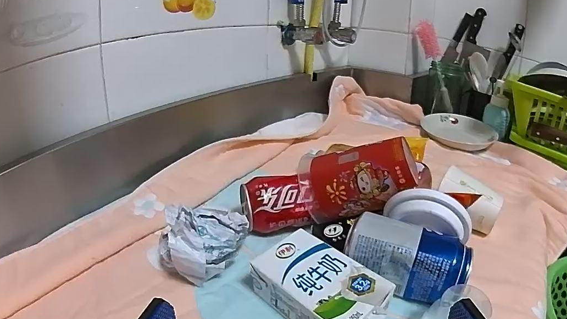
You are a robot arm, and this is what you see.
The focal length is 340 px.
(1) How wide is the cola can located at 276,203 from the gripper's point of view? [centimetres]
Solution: 6.6 cm
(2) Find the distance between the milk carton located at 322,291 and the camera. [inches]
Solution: 10.1 in
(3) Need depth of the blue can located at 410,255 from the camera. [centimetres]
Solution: 27.3 cm
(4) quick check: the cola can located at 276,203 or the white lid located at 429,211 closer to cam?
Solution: the white lid
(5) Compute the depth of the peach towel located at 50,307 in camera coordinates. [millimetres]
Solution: 251 mm
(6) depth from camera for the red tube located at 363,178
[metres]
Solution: 0.341 m
